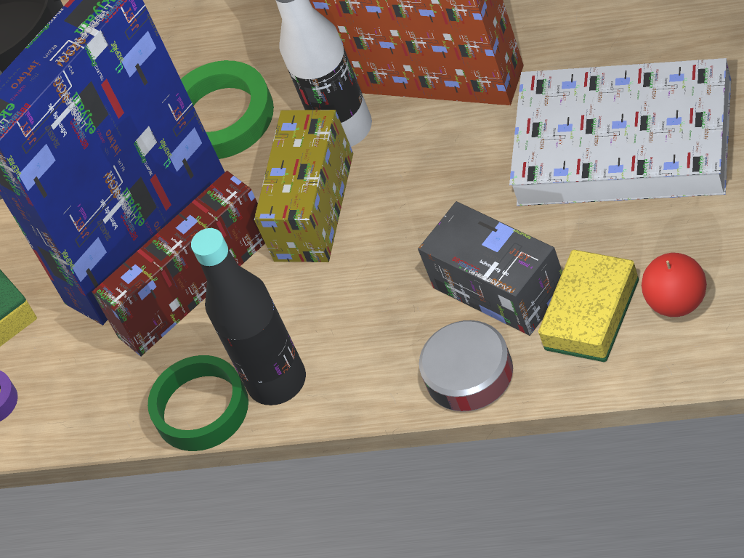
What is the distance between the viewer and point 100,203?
2.68 metres

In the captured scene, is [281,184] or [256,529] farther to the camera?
[256,529]

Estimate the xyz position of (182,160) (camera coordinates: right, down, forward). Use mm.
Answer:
(-189, -118, 2756)

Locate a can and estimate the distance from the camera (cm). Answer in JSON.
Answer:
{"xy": [466, 365], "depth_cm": 258.6}

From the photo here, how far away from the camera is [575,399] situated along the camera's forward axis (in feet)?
8.45

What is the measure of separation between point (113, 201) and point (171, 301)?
114 mm

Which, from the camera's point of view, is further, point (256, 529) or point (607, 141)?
point (256, 529)

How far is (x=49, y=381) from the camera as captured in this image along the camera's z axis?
8.992ft

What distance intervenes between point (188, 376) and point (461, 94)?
406 mm

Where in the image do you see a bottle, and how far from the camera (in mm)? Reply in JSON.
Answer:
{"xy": [248, 323], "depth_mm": 2549}

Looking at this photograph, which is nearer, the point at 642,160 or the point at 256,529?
the point at 642,160

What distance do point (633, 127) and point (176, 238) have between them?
459 millimetres

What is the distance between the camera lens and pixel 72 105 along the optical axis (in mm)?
2587

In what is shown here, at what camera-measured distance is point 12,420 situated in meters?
2.72

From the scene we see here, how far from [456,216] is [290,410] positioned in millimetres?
244

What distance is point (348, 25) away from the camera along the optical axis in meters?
2.76

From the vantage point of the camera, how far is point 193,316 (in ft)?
9.00

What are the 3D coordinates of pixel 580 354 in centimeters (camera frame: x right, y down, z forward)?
(19.5, 7.1, 259.7)

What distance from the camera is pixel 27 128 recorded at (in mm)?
2550
